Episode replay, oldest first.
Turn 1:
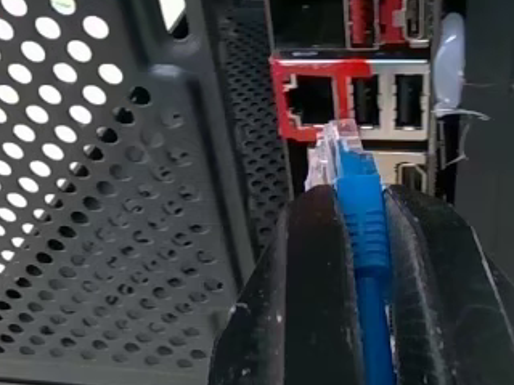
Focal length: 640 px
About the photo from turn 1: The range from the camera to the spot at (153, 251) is 16.4 cm.
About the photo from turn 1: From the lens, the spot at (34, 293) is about 18.3 cm away.
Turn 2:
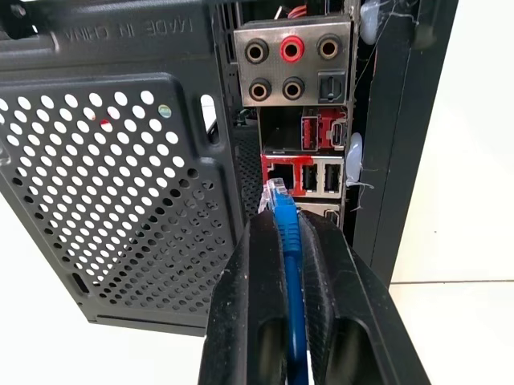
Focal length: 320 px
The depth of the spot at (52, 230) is 16.5 cm.
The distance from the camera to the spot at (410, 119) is 10.9 cm.
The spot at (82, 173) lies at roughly 13.9 cm from the camera.
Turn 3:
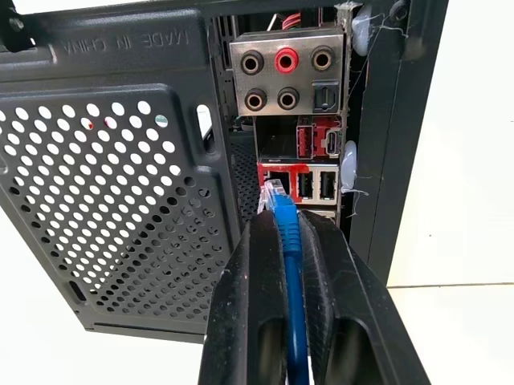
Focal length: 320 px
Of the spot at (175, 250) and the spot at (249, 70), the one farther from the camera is the spot at (175, 250).
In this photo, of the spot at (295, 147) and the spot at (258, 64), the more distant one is the spot at (295, 147).
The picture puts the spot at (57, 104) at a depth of 11.9 cm.
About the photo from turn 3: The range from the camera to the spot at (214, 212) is 13.9 cm.
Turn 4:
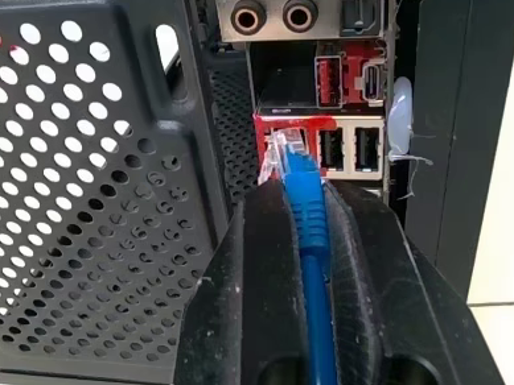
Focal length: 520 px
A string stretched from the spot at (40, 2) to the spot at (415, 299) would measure 9.9 cm.
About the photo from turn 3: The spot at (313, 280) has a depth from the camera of 7.0 cm.
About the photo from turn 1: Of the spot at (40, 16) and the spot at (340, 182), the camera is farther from the spot at (40, 16).
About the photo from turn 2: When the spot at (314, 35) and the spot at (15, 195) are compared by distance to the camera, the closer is the spot at (314, 35).
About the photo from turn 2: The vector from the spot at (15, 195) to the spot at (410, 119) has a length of 17.8 cm.
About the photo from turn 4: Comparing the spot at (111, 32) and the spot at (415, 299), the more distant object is the spot at (111, 32).
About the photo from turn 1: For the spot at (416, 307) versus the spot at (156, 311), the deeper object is the spot at (156, 311).
